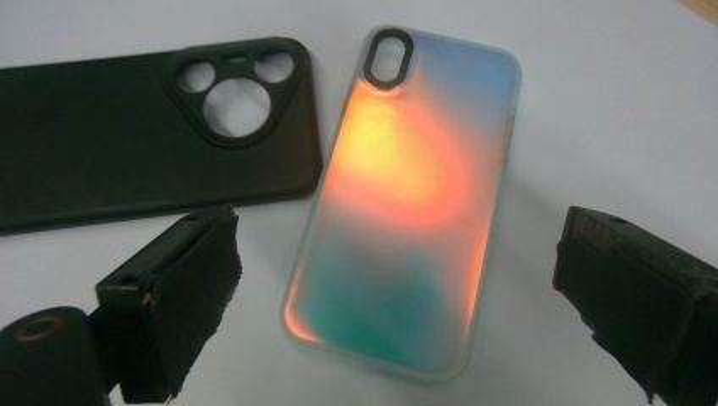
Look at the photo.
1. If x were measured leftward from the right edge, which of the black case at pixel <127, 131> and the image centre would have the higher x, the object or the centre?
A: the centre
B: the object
B
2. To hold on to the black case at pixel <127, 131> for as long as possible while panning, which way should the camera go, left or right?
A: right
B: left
B
